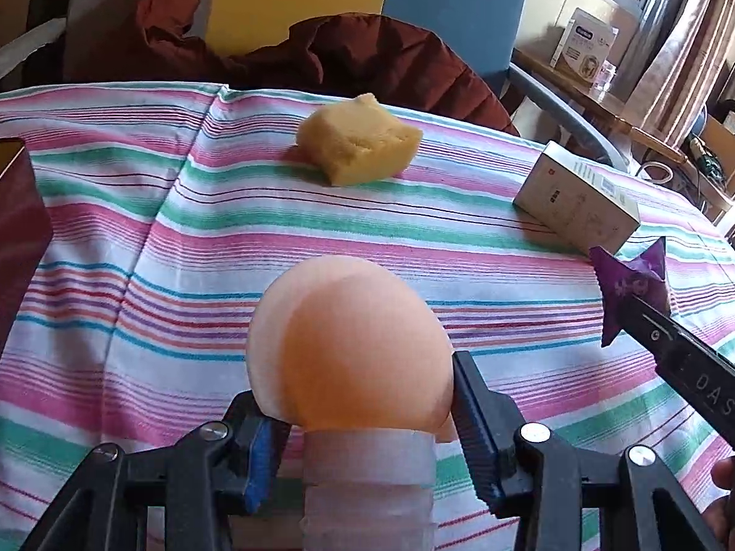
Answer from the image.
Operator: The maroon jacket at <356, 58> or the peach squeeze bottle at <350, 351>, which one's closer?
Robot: the peach squeeze bottle
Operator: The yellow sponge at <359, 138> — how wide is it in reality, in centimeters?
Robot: 6.8 centimeters
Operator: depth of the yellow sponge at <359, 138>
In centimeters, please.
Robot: 23.0 centimeters
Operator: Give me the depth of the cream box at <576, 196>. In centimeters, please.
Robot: 26.1 centimeters
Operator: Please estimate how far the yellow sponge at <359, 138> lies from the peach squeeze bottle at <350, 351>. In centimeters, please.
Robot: 16.9 centimeters
